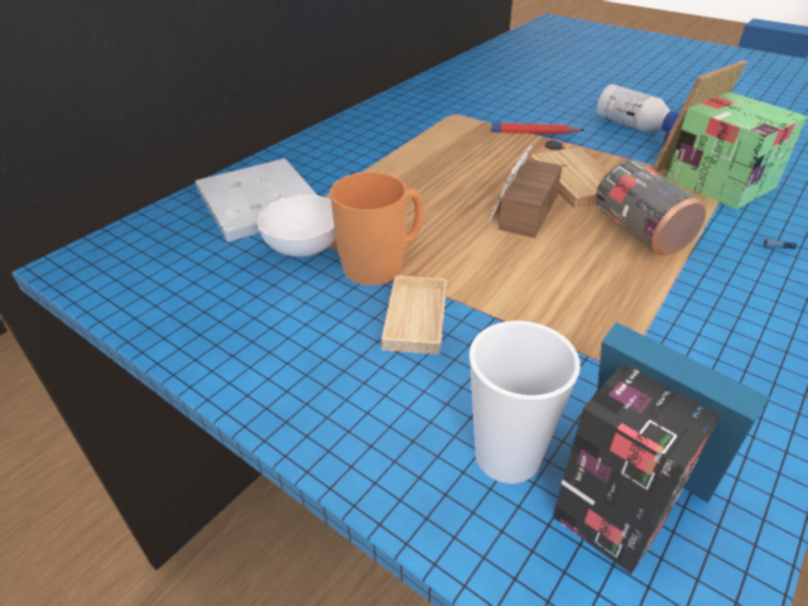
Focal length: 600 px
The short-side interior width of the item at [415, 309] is 5 cm.
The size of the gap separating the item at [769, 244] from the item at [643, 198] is 8 cm.
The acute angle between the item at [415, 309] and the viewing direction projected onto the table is 7 degrees.
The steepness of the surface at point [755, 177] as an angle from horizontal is 89 degrees.
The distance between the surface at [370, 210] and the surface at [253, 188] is 27 cm.
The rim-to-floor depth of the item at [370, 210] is 10 cm.
